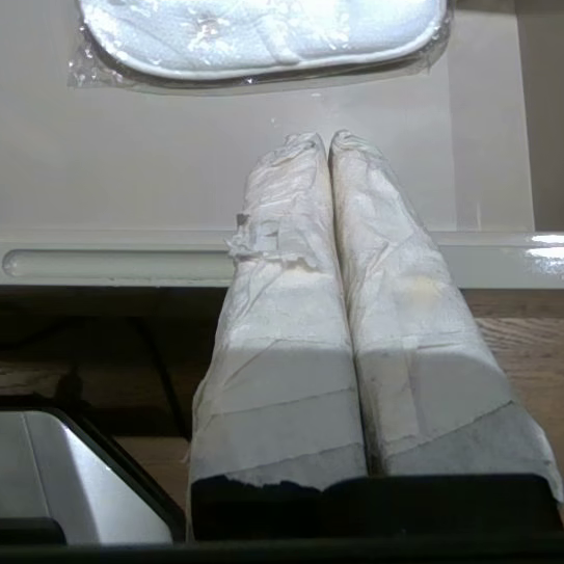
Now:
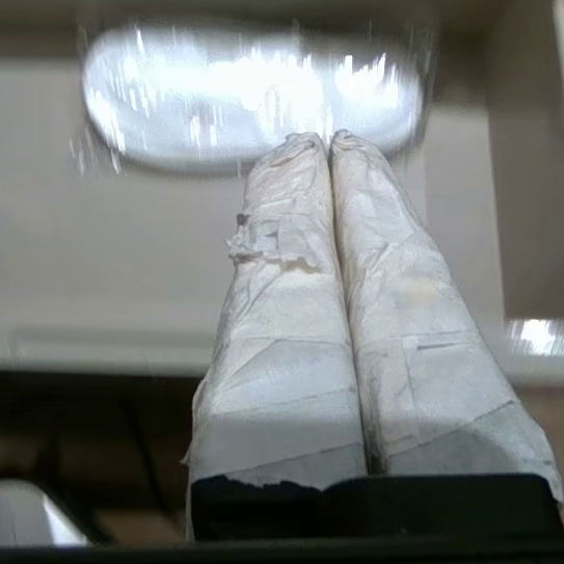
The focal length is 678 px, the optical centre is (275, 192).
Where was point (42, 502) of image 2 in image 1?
[64, 433]
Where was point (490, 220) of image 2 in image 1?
[520, 132]
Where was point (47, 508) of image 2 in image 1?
[69, 439]
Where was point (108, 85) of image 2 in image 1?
[107, 1]
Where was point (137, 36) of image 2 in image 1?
out of view
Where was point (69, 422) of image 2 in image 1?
[88, 351]
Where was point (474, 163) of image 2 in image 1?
[502, 71]
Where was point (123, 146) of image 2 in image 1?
[125, 63]
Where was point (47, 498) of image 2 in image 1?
[69, 428]
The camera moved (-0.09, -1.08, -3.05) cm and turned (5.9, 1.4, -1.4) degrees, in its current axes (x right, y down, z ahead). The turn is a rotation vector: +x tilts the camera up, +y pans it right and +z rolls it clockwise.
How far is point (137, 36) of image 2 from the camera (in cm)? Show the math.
Same point in image 1: out of view, so can't triangulate
Depth by eye ≈ 55.1 cm
